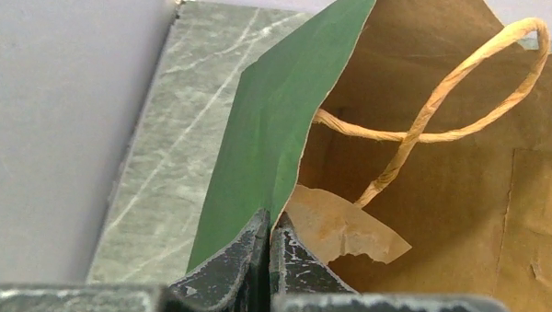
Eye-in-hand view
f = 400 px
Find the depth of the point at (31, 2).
Its depth is about 36.7cm.

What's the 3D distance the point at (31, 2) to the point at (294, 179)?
Around 36.1cm, point to point.

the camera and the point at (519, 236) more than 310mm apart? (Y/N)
N.

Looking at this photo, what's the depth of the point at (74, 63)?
The point at (74, 63) sits about 43.6cm away.

